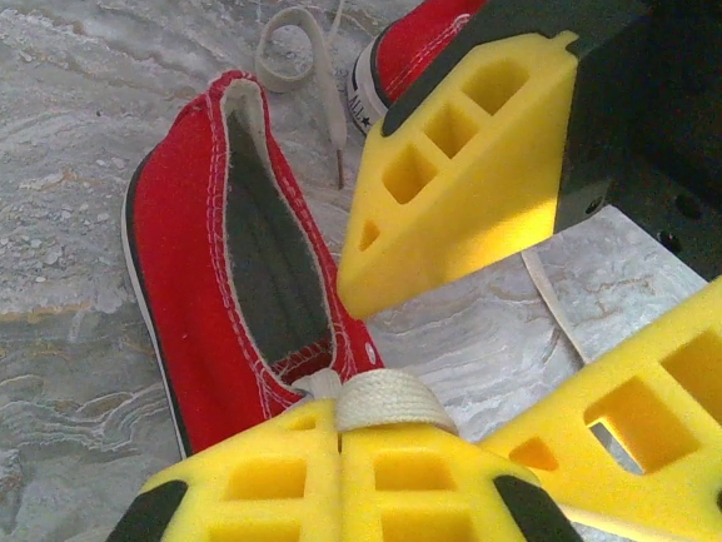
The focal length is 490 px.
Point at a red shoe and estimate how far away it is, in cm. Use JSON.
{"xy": [230, 263], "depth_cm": 14.3}
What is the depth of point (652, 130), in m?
0.109
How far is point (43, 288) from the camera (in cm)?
17.2
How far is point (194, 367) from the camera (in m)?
0.149
